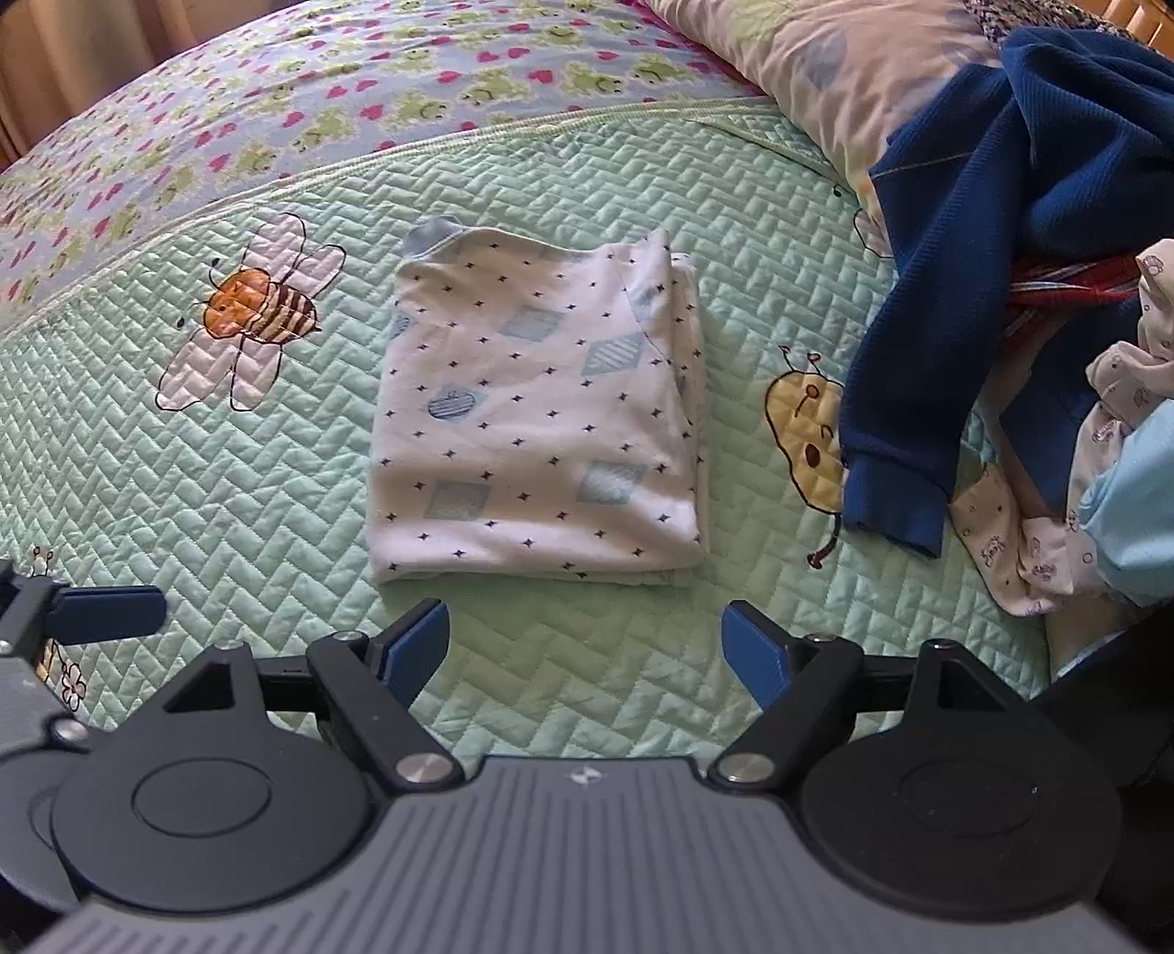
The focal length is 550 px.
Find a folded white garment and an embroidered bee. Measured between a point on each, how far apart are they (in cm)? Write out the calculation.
Folded white garment: pixel (535, 434), depth ≈ 27.6 cm
Embroidered bee: pixel (257, 309), depth ≈ 34.0 cm
Offset across the image ≈ 24.2 cm
Depth offset = 34.0 - 27.6 = 6.4 cm
Total distance = √(offset across the image² + depth offset²) = √(24.2² + 6.4²) = 25.0 cm
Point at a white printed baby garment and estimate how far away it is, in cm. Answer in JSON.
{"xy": [1028, 543], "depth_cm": 26.7}
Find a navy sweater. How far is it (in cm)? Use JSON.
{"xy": [990, 257], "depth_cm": 23.1}
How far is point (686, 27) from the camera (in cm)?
47.8
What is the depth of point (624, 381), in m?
0.280
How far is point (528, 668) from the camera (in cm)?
25.9
